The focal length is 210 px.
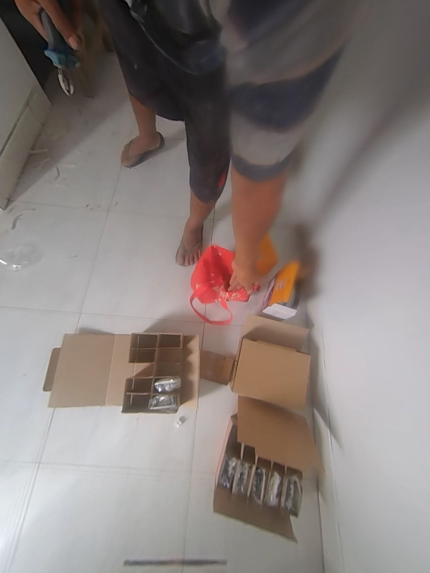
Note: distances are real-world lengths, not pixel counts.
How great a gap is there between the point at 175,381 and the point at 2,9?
1.615 m

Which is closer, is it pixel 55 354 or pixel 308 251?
pixel 55 354

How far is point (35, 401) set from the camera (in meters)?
0.765

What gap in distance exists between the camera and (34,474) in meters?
0.675

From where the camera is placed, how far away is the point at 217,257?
2.339 feet

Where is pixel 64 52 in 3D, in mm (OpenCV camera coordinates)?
(-253, -396, 354)

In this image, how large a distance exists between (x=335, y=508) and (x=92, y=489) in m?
0.741

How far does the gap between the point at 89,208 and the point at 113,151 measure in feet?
1.154

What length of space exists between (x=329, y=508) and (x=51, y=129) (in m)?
1.978

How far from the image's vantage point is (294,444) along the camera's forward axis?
61.3 centimetres

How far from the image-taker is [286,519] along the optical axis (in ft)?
2.014

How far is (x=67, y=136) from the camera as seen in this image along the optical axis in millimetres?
1102

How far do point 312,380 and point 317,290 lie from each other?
0.344 meters

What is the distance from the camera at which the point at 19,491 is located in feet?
2.173

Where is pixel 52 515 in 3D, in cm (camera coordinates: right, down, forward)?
(-49.9, 70.5, 64.5)

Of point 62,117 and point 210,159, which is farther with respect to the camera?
point 62,117

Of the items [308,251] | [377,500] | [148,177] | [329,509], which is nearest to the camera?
[377,500]

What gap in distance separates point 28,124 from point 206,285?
121.0 cm

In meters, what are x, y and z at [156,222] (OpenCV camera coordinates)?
(-0.282, -0.309, 1.016)

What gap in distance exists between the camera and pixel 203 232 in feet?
3.267

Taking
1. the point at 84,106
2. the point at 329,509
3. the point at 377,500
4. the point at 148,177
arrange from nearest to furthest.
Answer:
the point at 377,500 → the point at 329,509 → the point at 148,177 → the point at 84,106

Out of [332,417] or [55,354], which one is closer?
[332,417]

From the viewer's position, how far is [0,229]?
0.908m
